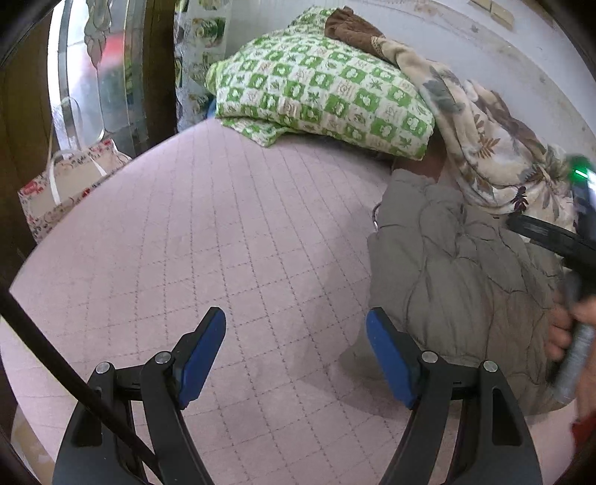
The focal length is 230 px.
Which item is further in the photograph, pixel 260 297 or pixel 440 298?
pixel 260 297

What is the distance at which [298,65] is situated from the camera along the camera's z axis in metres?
0.37

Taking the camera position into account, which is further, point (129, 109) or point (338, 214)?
point (129, 109)

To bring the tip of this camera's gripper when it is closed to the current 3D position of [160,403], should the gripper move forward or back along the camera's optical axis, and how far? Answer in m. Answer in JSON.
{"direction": "back", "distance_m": 0.083}

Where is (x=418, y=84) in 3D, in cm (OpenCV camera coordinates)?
(24.2, -32.7, 32.0)

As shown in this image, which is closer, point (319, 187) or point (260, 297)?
point (260, 297)

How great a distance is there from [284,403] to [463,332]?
0.533ft

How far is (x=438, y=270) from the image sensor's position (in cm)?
17.0

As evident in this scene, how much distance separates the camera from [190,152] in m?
0.41

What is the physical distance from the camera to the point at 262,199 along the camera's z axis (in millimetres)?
348

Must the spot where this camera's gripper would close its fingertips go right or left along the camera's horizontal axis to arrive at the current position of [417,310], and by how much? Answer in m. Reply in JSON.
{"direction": "right", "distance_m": 0.090}

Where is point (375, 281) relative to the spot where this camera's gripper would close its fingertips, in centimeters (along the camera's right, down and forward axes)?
(6.5, -0.8, 5.1)

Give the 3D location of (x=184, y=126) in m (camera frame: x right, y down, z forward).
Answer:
(-0.414, -0.452, 0.685)

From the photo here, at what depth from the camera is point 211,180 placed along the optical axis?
0.36m

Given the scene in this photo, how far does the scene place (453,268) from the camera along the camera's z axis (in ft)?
0.56

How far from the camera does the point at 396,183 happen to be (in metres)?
0.28

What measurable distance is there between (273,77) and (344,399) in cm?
55.8

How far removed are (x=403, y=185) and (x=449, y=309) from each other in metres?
0.18

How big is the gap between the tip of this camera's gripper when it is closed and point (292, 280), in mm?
130

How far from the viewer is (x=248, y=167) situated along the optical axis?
39.9cm

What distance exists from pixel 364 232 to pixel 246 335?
0.751 ft

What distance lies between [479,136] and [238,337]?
0.58 m

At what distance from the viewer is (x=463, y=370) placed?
2.38 inches

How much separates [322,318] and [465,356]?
0.15 metres

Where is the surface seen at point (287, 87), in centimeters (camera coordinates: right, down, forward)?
(-1.8, -33.0, 38.5)

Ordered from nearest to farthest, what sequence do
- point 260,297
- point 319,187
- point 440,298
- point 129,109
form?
point 440,298 → point 260,297 → point 319,187 → point 129,109

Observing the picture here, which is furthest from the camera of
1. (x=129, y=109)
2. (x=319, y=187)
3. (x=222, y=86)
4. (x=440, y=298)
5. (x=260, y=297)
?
(x=129, y=109)
